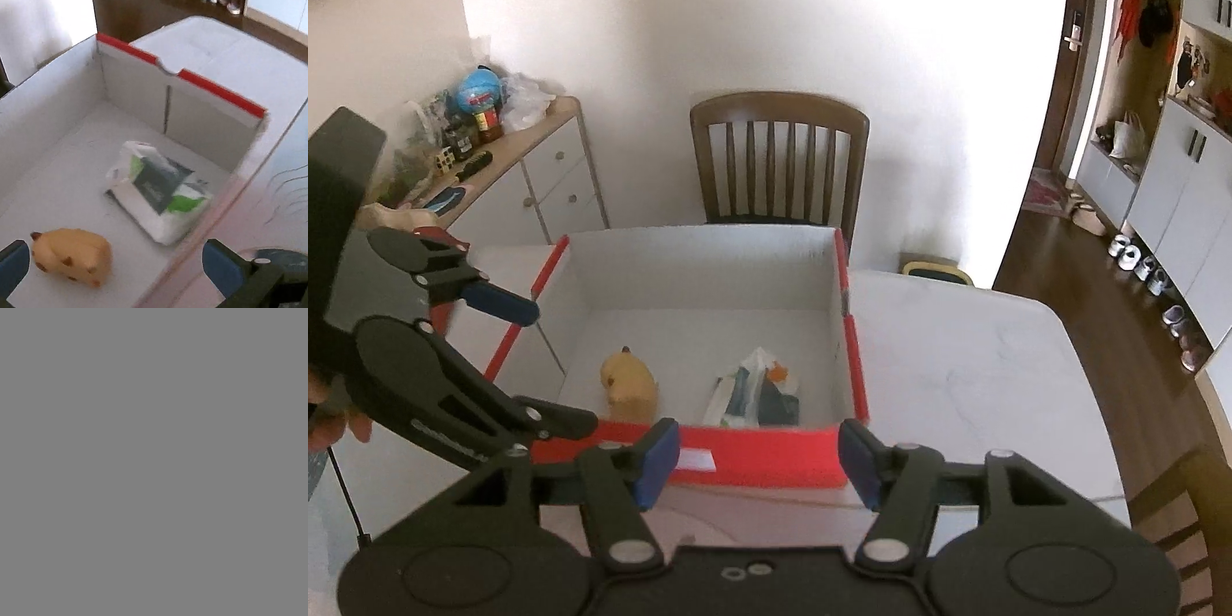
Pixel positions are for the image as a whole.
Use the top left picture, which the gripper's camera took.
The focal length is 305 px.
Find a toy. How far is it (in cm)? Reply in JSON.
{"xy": [74, 260], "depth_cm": 24.0}
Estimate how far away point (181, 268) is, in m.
0.27
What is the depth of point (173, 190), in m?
0.27
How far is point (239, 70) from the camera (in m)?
0.41
